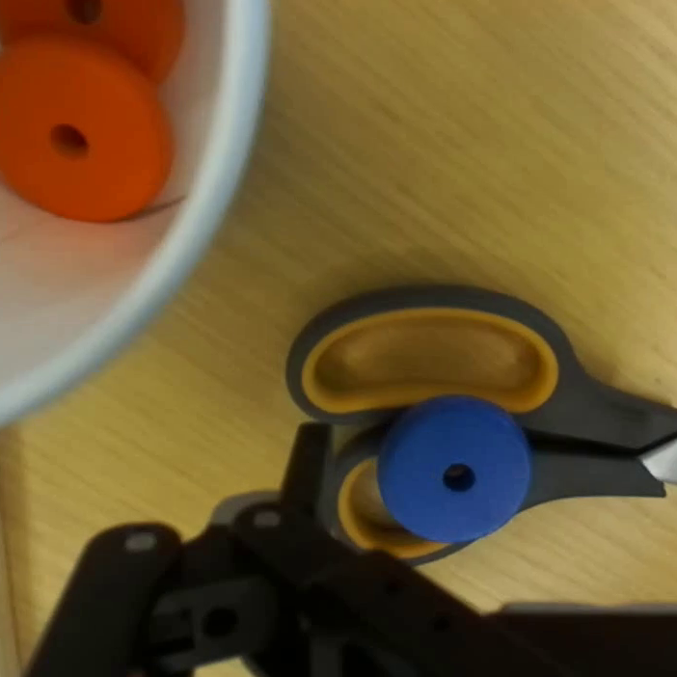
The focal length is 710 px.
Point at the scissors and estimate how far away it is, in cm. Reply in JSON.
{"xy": [433, 363], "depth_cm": 18.1}
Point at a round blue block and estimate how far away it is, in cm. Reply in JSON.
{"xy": [454, 449], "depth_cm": 16.2}
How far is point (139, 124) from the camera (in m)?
0.138
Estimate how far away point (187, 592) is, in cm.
10.7
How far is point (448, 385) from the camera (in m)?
0.181
